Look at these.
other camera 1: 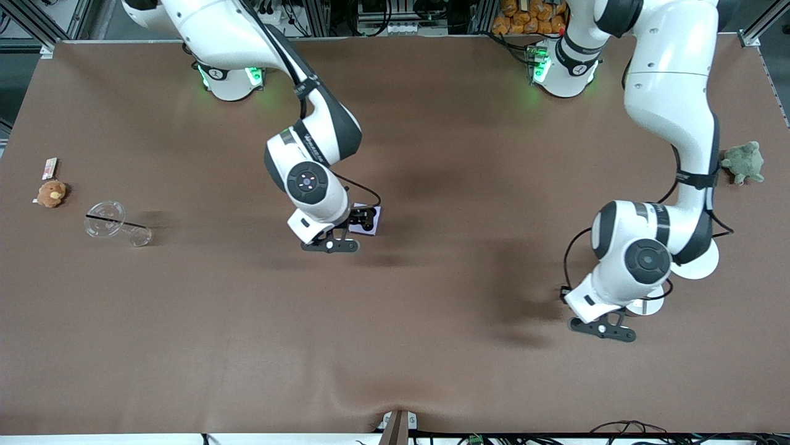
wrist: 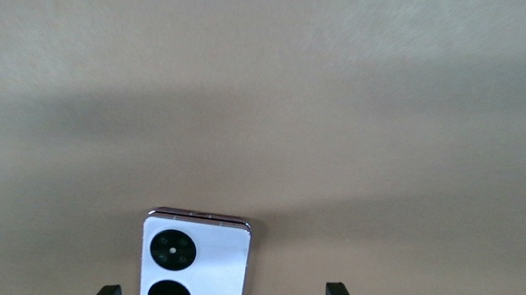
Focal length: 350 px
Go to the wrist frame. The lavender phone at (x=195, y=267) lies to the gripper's left.
